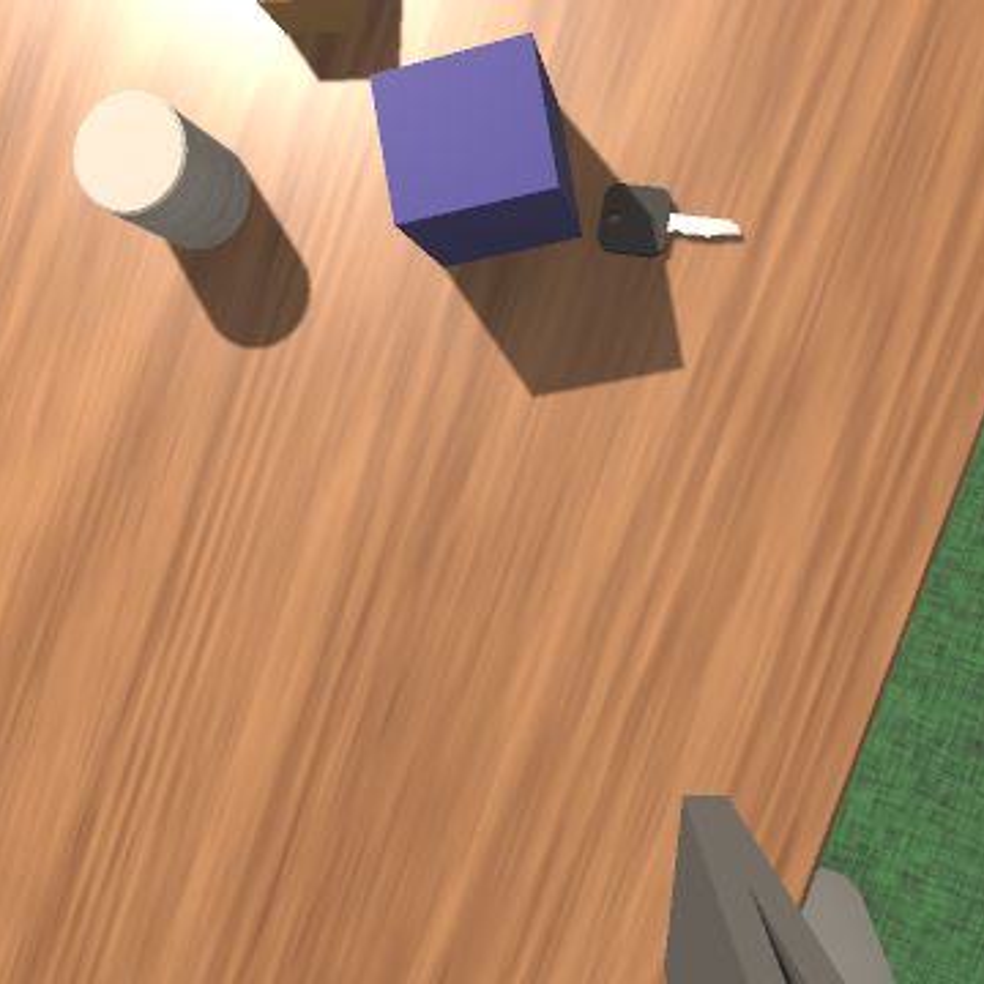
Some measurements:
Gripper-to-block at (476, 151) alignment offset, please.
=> Right: 2.8 centimeters, then up: 0.7 centimeters.
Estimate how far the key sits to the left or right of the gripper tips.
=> Right: 8.4 centimeters.
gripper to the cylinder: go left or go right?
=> Left.
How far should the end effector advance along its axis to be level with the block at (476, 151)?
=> ~25.7 centimeters.
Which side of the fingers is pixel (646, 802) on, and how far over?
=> Right: 8.2 centimeters.
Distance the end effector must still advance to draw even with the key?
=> ~29.2 centimeters.
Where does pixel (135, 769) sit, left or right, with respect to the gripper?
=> Left.
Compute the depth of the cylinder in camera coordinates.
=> ~34.4 centimeters.
